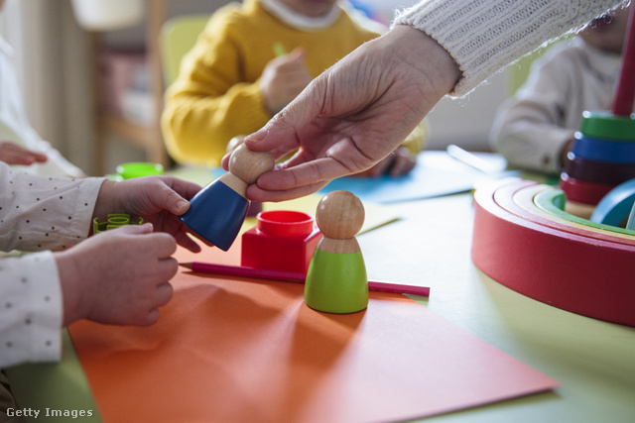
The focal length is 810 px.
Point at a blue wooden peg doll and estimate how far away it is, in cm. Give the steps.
Location: (227, 198)
Edge pixels: (202, 237), (258, 152)
Size in the image = √((258 - 202)² + (237 - 152)²) = 102 px
Physical size ≈ 6.5 cm
Depth = focal length × physical size / size in the image = 810 × 6.5 / 102 = 51.6 cm
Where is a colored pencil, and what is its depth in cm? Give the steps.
Location: (294, 277)
Edge pixels: (181, 264), (429, 291)
Size in the image = √((429 - 181)² + (291 - 264)²) = 249 px
Physical size ≈ 16.6 cm
Depth = focal length × physical size / size in the image = 810 × 16.6 / 249 = 54.0 cm
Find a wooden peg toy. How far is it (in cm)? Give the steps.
Location: (337, 258)
Edge pixels: (335, 312), (340, 191)
Size in the image = √((340 - 335)² + (312 - 191)²) = 121 px
Physical size ≈ 7.3 cm
Depth = focal length × physical size / size in the image = 810 × 7.3 / 121 = 48.9 cm
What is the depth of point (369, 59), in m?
0.568
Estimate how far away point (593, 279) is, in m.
0.501
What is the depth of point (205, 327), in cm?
47.3
